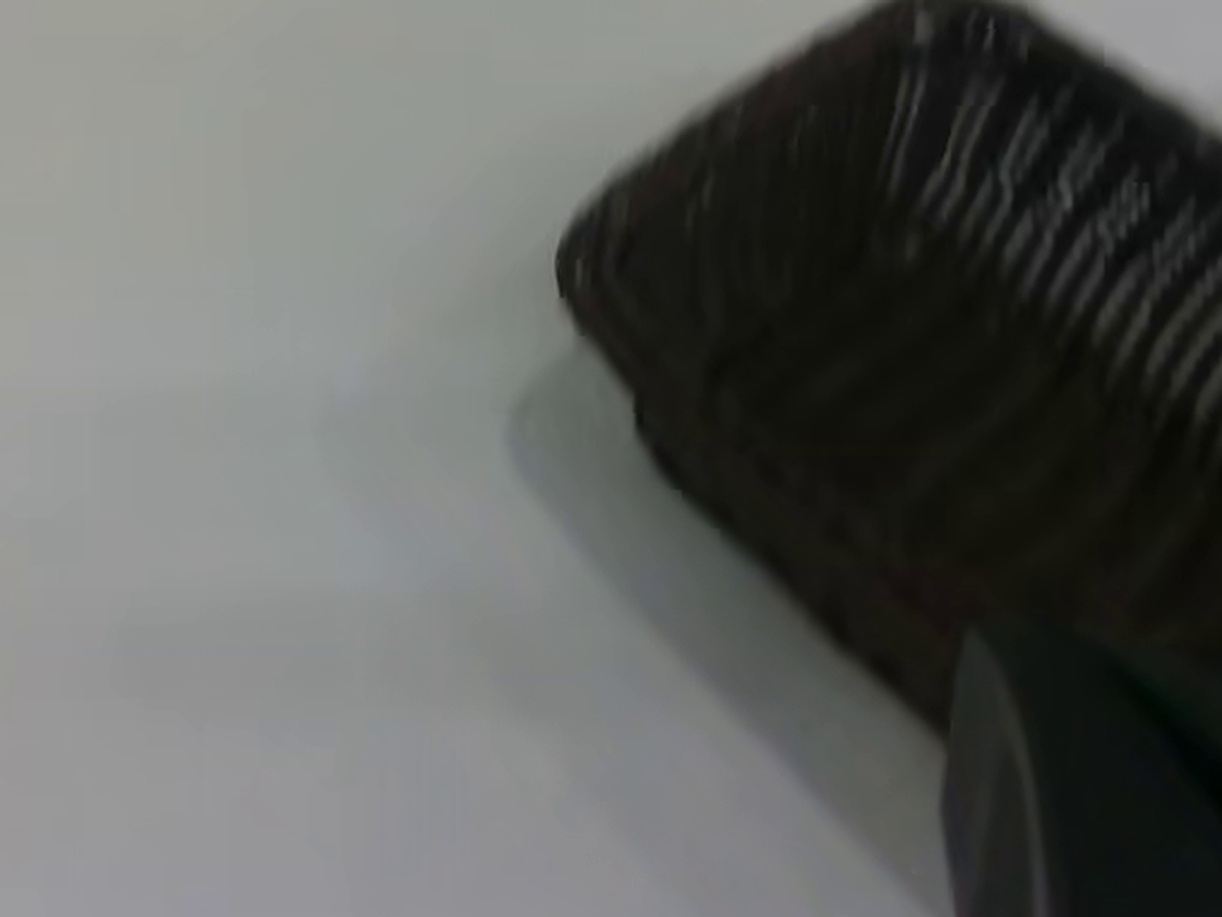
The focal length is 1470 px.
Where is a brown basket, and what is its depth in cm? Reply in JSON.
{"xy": [918, 303], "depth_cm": 54.1}
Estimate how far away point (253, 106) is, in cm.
58.2
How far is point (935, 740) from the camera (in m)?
0.453
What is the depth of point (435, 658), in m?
0.460
